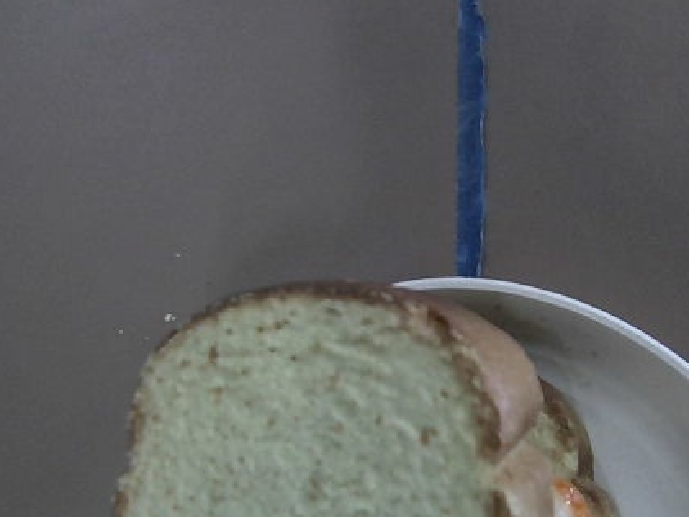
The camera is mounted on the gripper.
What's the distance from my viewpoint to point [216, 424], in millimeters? around 156 mm
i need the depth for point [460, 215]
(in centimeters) around 24.4 cm
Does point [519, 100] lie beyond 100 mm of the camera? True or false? true
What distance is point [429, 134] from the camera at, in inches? around 9.9 in
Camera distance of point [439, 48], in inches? around 10.0 in
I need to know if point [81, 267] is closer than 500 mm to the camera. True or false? true
